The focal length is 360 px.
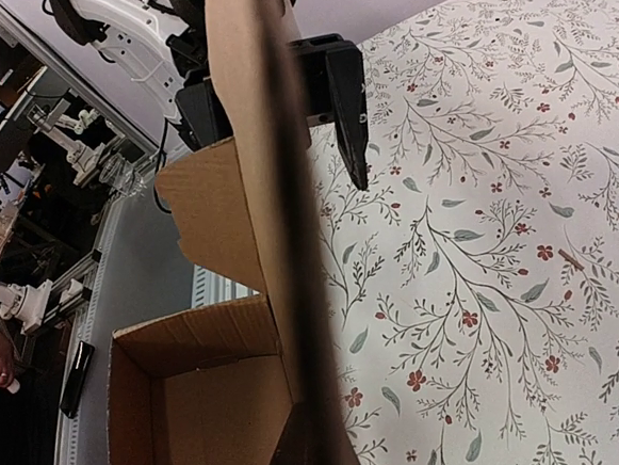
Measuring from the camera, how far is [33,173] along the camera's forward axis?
2929 millimetres

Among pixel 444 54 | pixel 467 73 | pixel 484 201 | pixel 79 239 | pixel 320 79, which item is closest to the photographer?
pixel 320 79

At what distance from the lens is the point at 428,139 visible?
440 millimetres

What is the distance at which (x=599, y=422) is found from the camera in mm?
193

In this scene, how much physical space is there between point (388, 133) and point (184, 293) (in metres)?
0.39

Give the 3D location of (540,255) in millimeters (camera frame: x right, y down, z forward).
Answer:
(215, 22, 292)

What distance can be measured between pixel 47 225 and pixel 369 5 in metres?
3.92

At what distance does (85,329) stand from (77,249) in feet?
10.71

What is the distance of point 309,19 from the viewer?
0.66 m

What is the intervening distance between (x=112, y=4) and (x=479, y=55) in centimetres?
50.2

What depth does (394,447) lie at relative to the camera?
277 millimetres

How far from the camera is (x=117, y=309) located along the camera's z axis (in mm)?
639

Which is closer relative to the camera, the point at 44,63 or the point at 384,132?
the point at 384,132

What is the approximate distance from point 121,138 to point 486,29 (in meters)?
1.30

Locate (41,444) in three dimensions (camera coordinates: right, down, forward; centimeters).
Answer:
(-63.5, 50.2, 59.5)

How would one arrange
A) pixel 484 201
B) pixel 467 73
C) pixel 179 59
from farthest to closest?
pixel 467 73 → pixel 484 201 → pixel 179 59

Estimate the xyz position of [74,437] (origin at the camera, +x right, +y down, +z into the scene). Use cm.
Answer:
(-45.2, 39.5, 52.1)

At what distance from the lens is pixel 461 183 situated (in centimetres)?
38.1

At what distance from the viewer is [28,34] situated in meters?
0.56

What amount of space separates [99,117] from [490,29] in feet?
4.34

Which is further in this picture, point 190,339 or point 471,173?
point 471,173

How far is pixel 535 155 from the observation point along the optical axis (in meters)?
0.34
